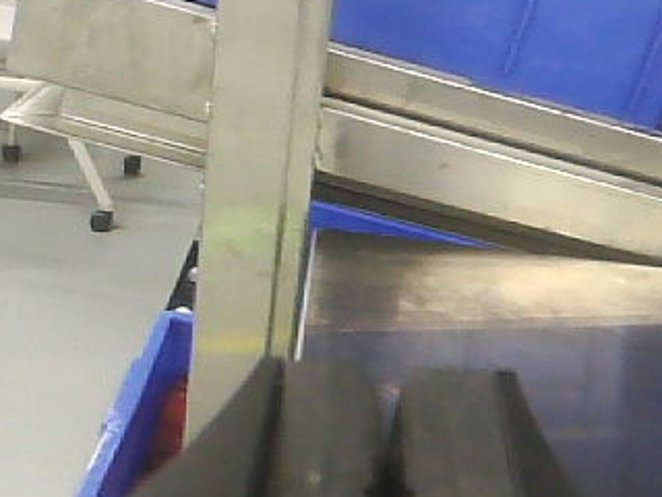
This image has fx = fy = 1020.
Along the camera's viewing axis, the steel upright post located at [269, 50] is 0.65 m out.
The distance from the camera to the spot at [25, 191] comes out to 3.55 m.
The image puts the spot at [253, 386] at a depth of 0.11 m.
The spot at [263, 30] is at a depth of 0.64 m.
Given the spot at [5, 322] and the spot at [214, 9], the farther one from the lens is the spot at [5, 322].
From the steel upright post located at [269, 50] to the spot at [9, 268] it is 2.52 m.
